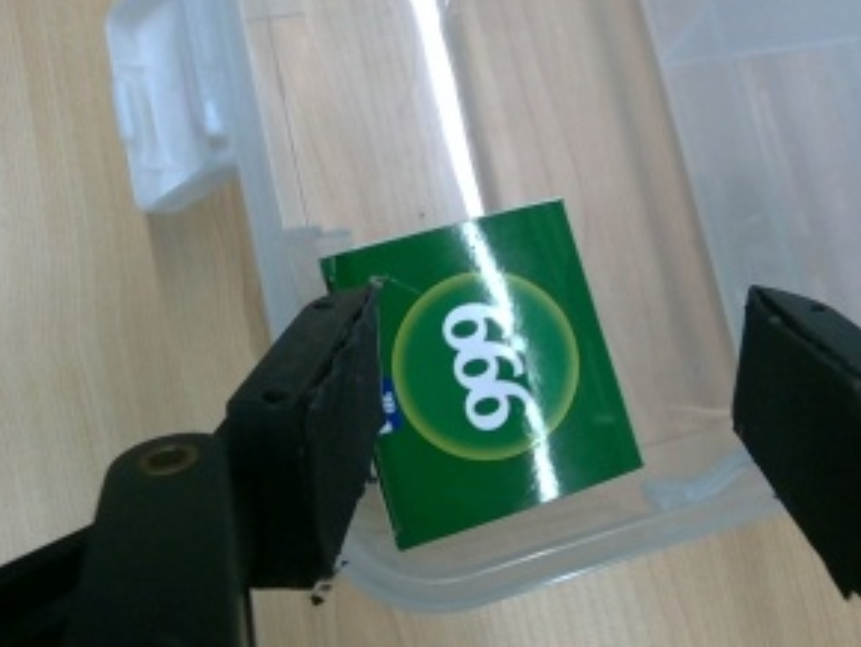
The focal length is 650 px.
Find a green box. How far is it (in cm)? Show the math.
Location: (506, 431)
Edges: (441, 229), (521, 508)
Span in pixels = sqrt((521 - 441)**2 + (508 - 229)**2) = 290 px
True span ~ 8.3 cm
Depth = focal length * true span / span in pixels = 650 * 8.3 / 290 = 18.6 cm
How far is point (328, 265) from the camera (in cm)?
18.2
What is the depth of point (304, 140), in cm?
26.7
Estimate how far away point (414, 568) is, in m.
0.169
